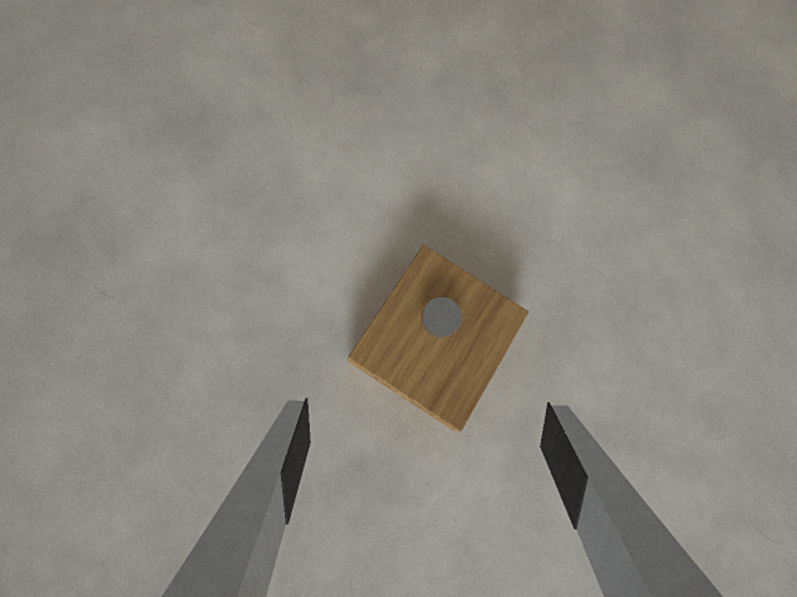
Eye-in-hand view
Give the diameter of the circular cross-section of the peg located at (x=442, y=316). approximately 0.7 in
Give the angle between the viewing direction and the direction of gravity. approximately 15°
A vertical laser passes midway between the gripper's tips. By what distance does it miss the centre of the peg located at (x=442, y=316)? approximately 2.0 in
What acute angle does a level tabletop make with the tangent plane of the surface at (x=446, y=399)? approximately 0°
